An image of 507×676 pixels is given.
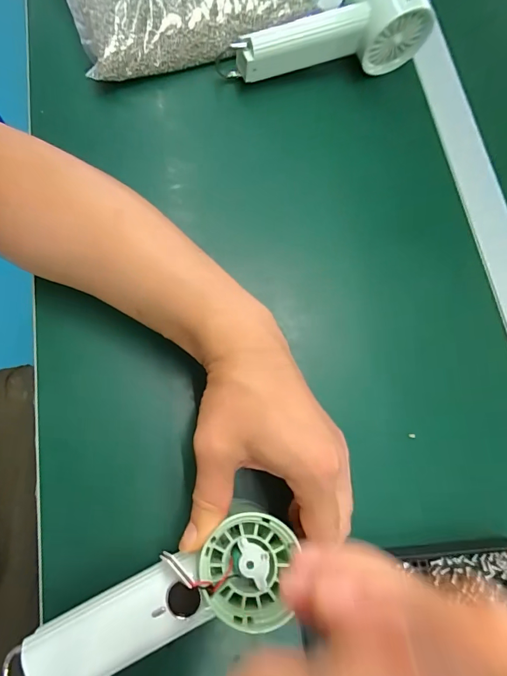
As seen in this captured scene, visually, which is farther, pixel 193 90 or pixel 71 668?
pixel 193 90

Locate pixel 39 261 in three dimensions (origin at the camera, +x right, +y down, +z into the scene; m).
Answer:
(-0.163, -0.056, 0.264)

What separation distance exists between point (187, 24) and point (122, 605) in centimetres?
48.6

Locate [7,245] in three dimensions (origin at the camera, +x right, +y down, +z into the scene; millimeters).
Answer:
(-187, -69, 261)

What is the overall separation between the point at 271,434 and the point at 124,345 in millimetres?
155

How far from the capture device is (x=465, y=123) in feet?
1.580

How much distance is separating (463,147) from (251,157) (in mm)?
249

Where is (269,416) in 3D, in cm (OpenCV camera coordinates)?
(0.5, 4.4, 21.9)

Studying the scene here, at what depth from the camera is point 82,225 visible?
229mm

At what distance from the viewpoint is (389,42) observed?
0.395 meters

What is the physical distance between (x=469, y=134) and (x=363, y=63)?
6.44 inches

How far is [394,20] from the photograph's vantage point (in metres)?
0.372

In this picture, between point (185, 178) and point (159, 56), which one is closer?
point (159, 56)

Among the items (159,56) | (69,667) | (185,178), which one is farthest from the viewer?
(185,178)

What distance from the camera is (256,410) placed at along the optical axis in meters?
0.221

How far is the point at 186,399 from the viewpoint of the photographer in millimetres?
308

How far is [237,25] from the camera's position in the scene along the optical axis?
15.25 inches

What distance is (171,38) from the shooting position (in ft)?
1.185

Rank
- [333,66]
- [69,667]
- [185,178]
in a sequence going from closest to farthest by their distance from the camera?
[69,667] < [333,66] < [185,178]

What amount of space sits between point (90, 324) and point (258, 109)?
28.1cm

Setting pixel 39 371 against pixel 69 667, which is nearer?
pixel 69 667

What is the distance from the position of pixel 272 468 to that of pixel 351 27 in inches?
15.60

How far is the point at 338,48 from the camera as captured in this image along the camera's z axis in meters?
0.393
